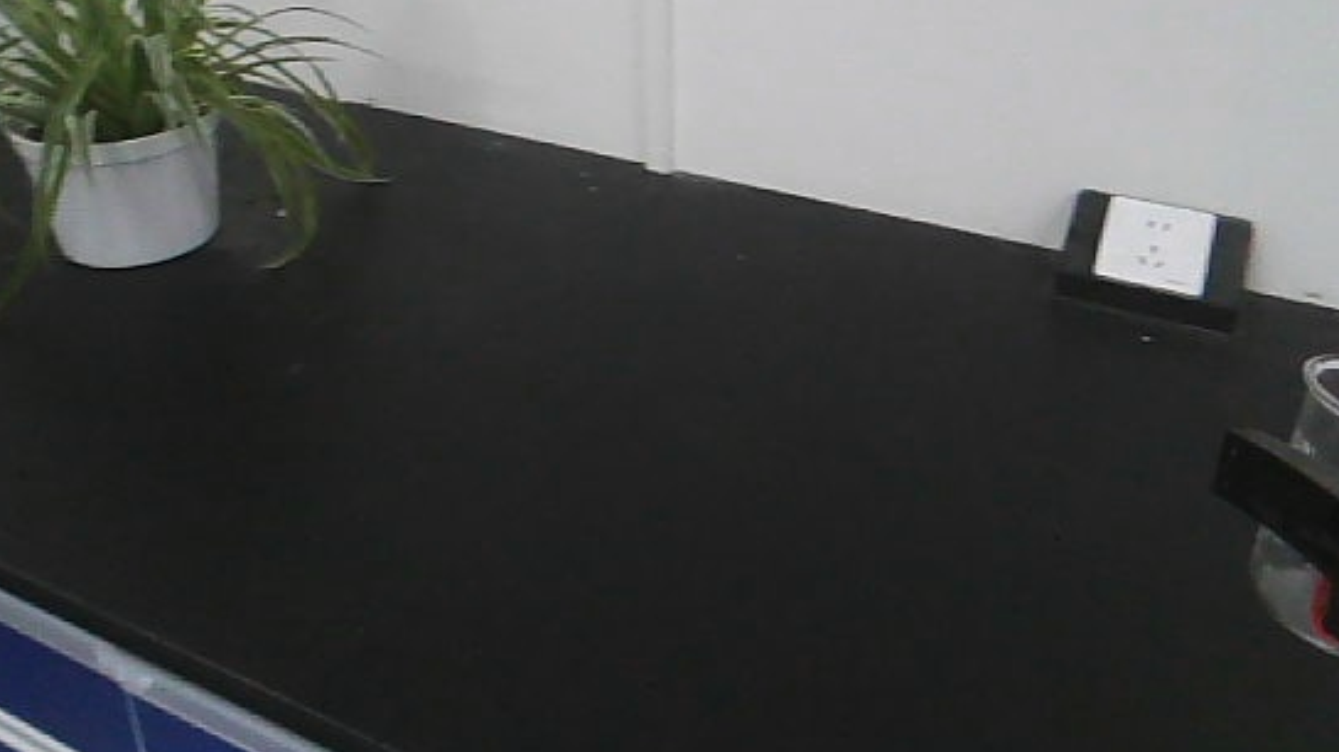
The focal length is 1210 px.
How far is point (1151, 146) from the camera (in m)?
1.088
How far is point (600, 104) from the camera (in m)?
1.337
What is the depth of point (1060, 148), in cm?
112.1
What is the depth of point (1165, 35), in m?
1.044
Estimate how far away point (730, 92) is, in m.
1.257
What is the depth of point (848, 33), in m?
1.165
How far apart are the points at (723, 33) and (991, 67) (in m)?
0.272
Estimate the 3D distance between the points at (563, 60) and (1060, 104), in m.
0.533
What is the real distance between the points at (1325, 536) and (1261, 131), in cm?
79.7
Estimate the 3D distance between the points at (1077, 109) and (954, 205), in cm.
15.1
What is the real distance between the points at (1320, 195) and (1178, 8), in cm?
20.0
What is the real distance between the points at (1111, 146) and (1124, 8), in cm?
12.7
